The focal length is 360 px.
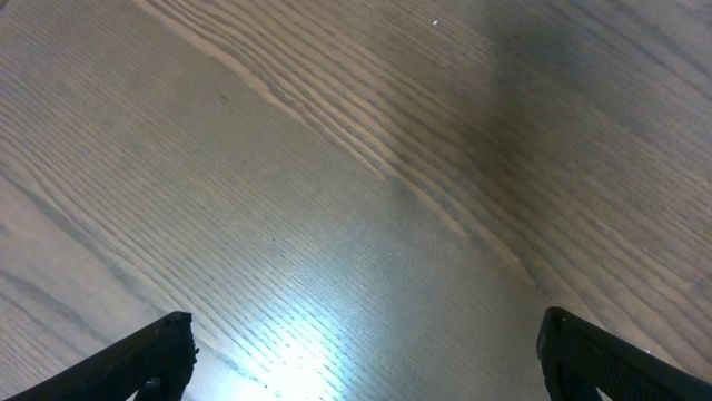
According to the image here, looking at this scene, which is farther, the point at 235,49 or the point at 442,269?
the point at 235,49

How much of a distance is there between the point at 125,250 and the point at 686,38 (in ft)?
1.56

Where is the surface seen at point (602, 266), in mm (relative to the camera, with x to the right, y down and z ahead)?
(186, 50, 272)

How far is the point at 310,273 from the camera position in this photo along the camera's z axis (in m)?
0.28

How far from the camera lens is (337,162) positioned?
0.944 feet

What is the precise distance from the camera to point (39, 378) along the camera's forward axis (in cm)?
29.2

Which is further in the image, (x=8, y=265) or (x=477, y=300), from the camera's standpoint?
(x=8, y=265)

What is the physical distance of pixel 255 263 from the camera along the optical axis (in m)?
0.29

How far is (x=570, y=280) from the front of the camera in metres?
0.27

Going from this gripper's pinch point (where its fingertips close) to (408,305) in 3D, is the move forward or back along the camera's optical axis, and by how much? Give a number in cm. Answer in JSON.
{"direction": "forward", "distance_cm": 18.2}

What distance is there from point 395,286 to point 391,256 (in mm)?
23

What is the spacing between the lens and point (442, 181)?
11.11 inches

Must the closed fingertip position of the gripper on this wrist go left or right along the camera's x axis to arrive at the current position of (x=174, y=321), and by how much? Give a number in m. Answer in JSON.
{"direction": "left", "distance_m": 0.044}

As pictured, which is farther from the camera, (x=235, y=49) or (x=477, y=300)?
(x=235, y=49)

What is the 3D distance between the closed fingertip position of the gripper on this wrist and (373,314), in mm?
192

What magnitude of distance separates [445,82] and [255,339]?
0.25m

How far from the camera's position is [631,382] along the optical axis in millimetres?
64

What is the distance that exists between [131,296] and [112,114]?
15.3 cm

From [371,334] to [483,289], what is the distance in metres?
0.09

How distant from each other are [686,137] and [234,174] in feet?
1.16

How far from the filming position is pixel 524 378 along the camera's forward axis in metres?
0.27

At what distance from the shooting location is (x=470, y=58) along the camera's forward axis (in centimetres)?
28.7

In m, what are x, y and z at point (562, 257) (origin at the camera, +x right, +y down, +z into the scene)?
(0.156, 0.043, 0.274)

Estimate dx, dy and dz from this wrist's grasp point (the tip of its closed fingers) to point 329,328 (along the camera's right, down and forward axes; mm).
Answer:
(-21, 64, 185)

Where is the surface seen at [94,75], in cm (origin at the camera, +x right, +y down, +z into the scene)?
(-22.5, -10.7, 30.4)
